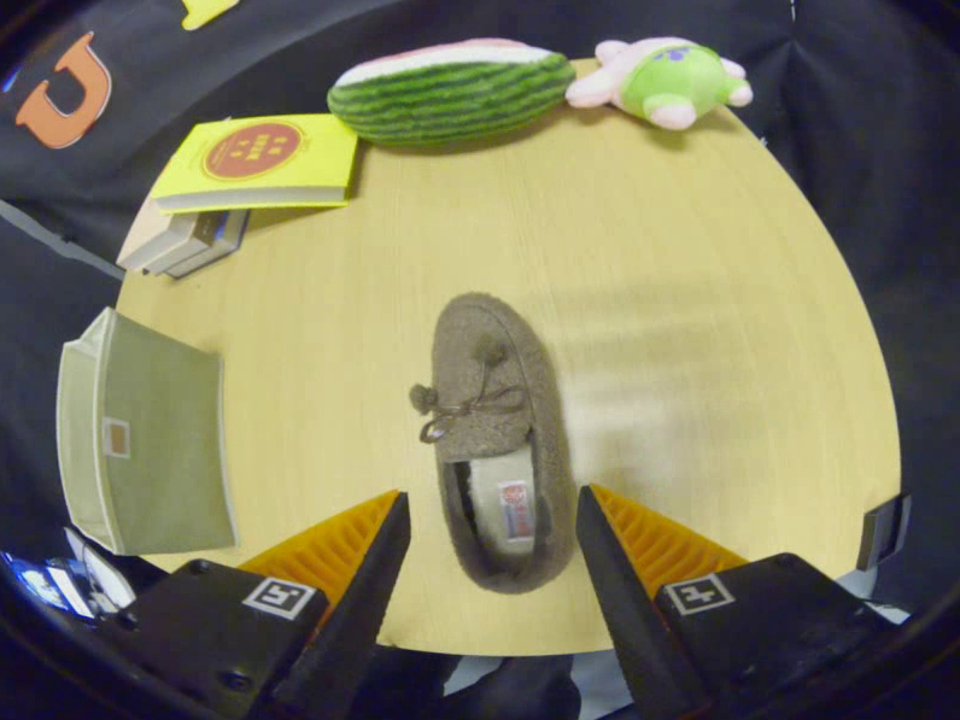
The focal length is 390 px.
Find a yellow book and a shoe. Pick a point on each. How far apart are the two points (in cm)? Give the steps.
Yellow book: at (262, 162), depth ≈ 38.5 cm
Shoe: at (492, 427), depth ≈ 22.4 cm
Gap in the image plane ≈ 43.5 cm
Depth gap = 38.5 - 22.4 = 16.1 cm
Total distance = √(gap in the image plane² + depth gap²) = √(43.5² + 16.1²) = 46.4 cm
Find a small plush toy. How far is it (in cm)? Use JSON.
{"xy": [663, 77], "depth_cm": 26.7}
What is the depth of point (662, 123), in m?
0.308
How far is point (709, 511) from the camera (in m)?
0.225
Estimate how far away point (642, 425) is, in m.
0.265
